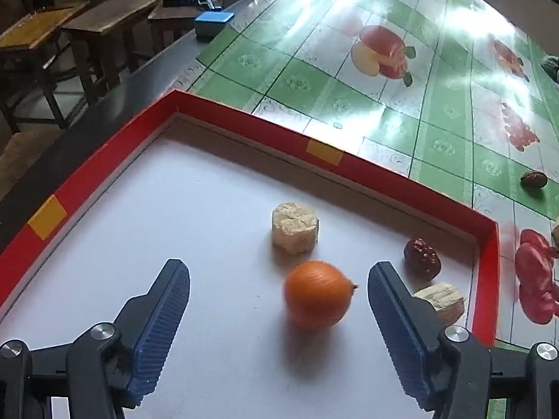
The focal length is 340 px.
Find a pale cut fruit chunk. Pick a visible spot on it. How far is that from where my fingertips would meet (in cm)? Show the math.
Where the fingertips would meet: pixel (277, 274), depth ≈ 13.1 cm
Pale cut fruit chunk: pixel (295, 223), depth ≈ 18.7 cm
Ahead = object depth − fingertip depth = 18.7 − 13.1 = 5.6 cm
Right of the fingertips ≈ 1.0 cm
Down from the fingertips ≈ -1.5 cm
Straight-line distance = √(ahead² + right² + down²) = √(5.6² + 1.0² + (-1.5)²) = 5.9 cm
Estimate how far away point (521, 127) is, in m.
0.323
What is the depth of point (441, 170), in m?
0.265
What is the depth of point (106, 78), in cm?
122.8
